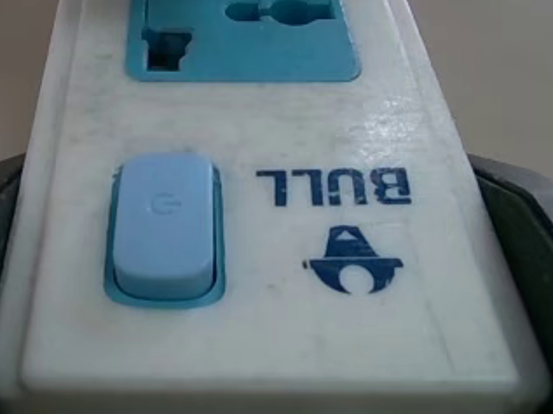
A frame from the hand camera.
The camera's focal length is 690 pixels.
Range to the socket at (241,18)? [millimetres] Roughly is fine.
108 millimetres
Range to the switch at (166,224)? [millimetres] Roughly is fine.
74 millimetres
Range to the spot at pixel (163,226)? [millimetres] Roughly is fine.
74 millimetres
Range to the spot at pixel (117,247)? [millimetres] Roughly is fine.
72 millimetres
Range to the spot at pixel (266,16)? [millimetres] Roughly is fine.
104 millimetres
